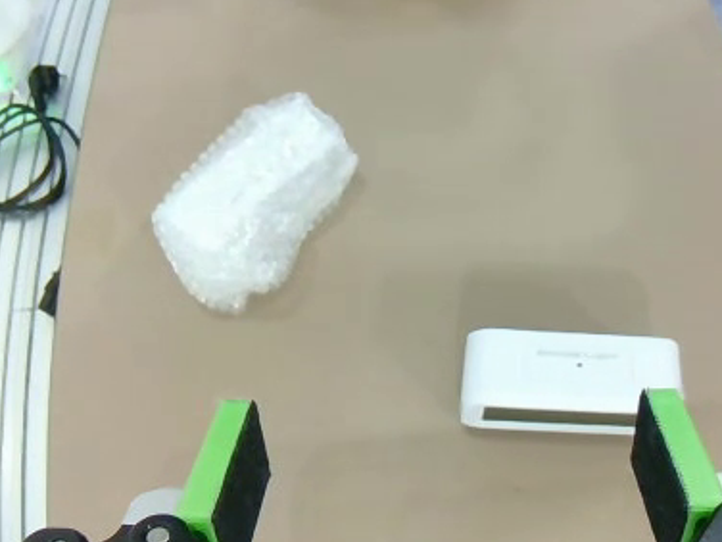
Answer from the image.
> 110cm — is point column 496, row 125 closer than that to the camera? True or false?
True
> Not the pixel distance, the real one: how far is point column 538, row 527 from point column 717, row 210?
28.1cm
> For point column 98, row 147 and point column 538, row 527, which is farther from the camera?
Point column 98, row 147
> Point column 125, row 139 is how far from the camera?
58.8cm
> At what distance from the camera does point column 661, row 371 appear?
39.0cm
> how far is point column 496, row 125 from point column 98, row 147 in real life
34.5cm
